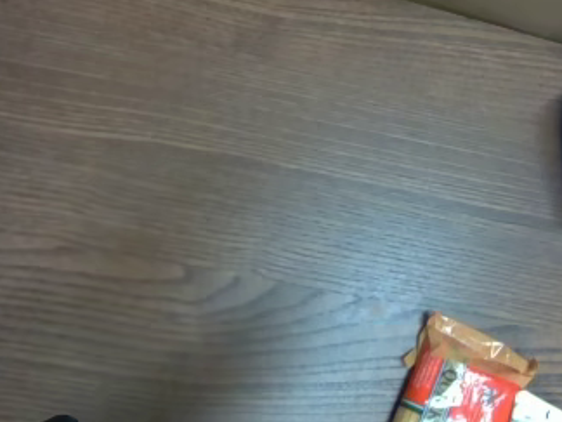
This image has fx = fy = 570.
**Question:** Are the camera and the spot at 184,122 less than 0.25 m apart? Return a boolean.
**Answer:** False

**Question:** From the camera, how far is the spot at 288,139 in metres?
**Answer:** 0.46

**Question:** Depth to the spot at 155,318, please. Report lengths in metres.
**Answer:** 0.43

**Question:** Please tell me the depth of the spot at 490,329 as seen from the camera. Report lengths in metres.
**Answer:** 0.43

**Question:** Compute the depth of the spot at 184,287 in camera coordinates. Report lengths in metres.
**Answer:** 0.43

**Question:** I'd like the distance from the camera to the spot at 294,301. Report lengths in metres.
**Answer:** 0.43

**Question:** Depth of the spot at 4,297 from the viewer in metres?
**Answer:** 0.42

